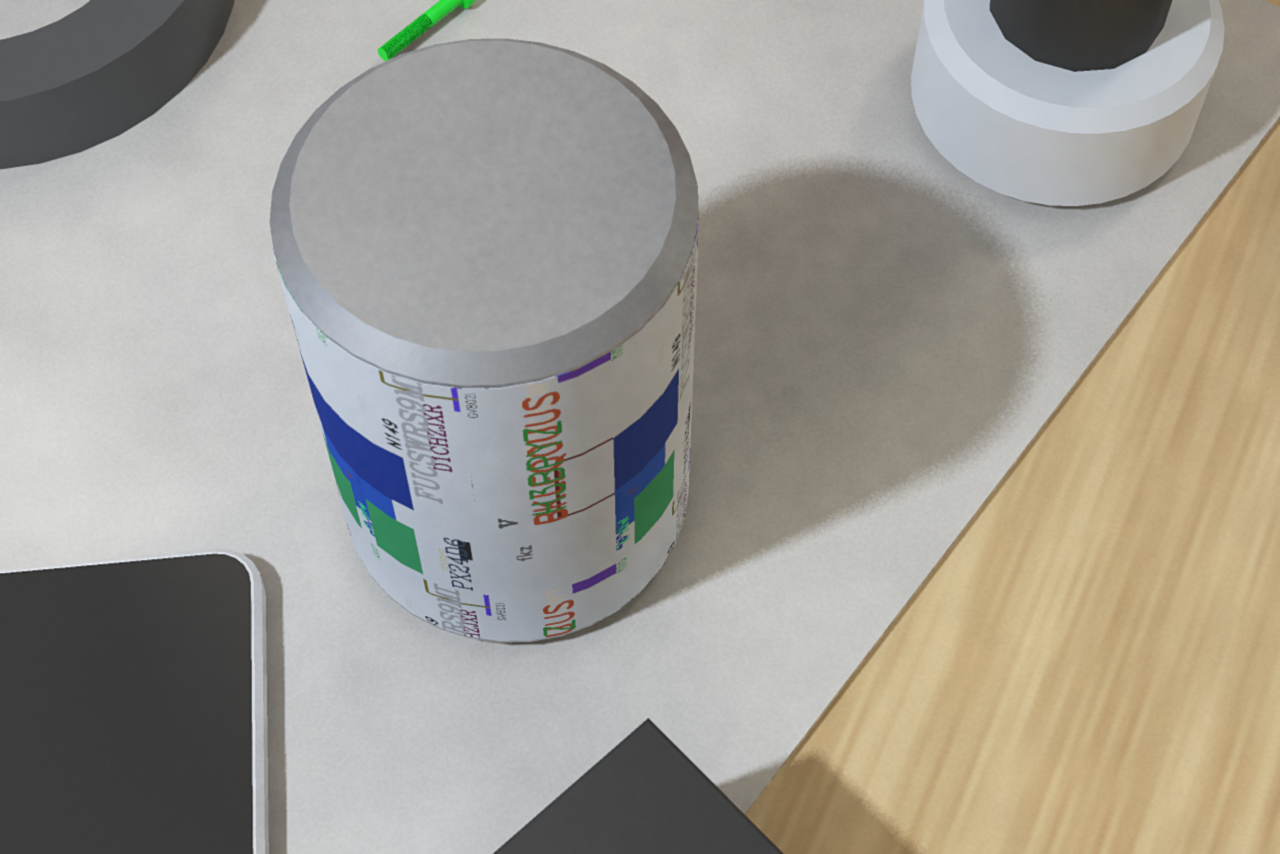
Q1. How far is the bolt located at (420, 26) located from the can located at (497, 329), in centimeters? A rough figure will do. Return JSON.
A1. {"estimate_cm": 19}

Q2. Judging by depth only, is point (707, 383) nearer to the viewer than the can located at (497, 329)? Return JSON.
A2. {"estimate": false}

Q3. Checking: how far is point (482, 31) from my camera right now, in centimeters? A rough figure will do. Return JSON.
A3. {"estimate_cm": 51}

Q4. Camera-wise, point (382, 292) or the bolt located at (420, 26), which is closer? Return JSON.
A4. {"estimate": "point (382, 292)"}

